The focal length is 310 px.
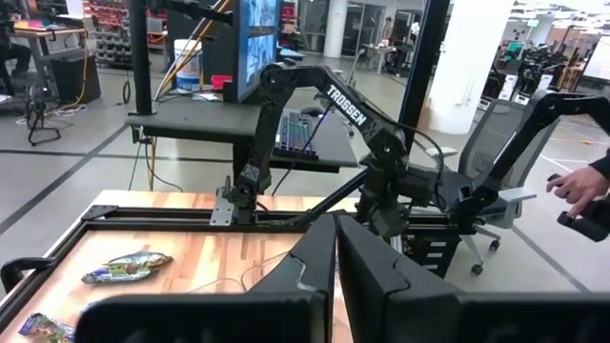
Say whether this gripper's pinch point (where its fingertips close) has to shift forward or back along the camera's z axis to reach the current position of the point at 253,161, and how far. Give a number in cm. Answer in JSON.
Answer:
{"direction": "forward", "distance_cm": 58.3}

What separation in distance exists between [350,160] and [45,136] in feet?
10.529

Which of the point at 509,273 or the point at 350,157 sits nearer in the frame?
the point at 350,157

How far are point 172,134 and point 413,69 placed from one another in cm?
75.7

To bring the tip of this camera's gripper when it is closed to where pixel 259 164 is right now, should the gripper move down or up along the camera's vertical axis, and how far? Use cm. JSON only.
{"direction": "up", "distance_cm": 4.1}

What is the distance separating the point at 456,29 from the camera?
3.599 m

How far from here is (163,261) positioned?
2.100ft

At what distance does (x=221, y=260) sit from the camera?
0.676m

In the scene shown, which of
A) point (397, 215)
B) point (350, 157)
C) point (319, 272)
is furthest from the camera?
point (350, 157)

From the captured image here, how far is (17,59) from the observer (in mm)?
3211

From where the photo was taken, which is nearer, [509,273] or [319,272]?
[319,272]

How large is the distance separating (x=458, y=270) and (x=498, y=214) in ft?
1.376

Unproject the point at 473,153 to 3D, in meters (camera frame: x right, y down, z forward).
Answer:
(1.141, -0.141, 2.118)

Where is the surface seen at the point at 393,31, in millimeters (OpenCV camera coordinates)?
(1344, -2243, 4833)

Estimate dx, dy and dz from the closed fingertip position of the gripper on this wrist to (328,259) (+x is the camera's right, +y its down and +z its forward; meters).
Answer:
(-0.005, 0.001, -0.037)

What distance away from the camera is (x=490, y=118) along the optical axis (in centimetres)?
197.5

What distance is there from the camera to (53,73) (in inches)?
127.99

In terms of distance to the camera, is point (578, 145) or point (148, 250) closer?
point (148, 250)

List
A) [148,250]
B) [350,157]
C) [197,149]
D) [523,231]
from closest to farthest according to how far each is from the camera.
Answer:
[148,250] < [350,157] < [523,231] < [197,149]

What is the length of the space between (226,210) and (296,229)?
0.630 ft

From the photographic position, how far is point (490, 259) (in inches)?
80.57

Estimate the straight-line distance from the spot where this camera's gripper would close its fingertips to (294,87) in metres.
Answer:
0.513

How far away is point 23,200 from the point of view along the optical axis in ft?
6.753

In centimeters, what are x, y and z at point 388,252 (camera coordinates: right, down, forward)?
(2.0, 1.9, 7.6)

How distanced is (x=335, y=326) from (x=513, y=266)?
197.8cm

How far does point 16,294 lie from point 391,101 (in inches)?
171.09

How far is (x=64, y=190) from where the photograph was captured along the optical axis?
7.227 feet
